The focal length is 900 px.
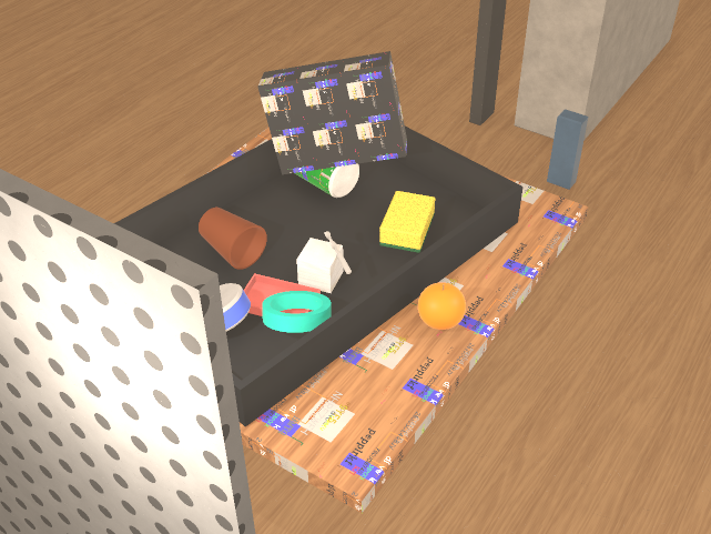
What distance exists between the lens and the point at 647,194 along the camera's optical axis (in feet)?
8.831

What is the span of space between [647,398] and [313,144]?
3.611ft

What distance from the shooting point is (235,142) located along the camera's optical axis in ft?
9.553

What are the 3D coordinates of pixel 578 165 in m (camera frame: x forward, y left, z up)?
(2.692, -0.667, 0.302)

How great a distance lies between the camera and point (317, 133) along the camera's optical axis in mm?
1476

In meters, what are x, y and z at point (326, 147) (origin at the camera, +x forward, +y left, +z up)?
(1.488, 0.048, 0.198)

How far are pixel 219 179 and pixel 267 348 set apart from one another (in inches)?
13.84

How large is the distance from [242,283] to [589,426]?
1.013 meters

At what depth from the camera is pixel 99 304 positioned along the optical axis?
72.5cm

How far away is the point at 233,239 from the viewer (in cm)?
138.1

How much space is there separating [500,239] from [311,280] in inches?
13.03

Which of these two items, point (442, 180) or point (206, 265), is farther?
point (442, 180)

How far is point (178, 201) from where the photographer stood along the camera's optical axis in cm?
146.7

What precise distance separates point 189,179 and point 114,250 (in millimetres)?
2147

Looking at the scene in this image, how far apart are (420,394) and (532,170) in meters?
1.683

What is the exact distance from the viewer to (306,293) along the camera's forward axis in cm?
133.4

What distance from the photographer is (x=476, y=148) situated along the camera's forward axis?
113.38 inches

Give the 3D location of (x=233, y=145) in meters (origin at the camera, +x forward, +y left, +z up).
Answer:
(2.898, 0.392, 0.388)

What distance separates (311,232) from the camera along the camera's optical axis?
1498 mm
